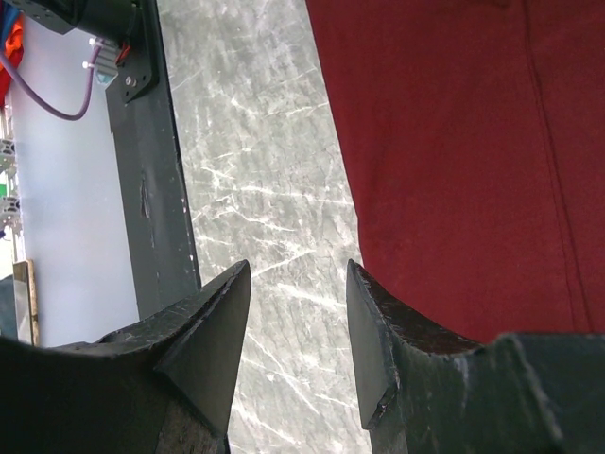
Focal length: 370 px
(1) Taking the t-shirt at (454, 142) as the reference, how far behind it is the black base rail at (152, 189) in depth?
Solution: about 20.1 cm
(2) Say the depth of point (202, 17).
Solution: about 39.0 cm
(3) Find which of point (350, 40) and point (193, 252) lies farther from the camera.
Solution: point (193, 252)
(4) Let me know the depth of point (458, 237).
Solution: about 23.1 cm
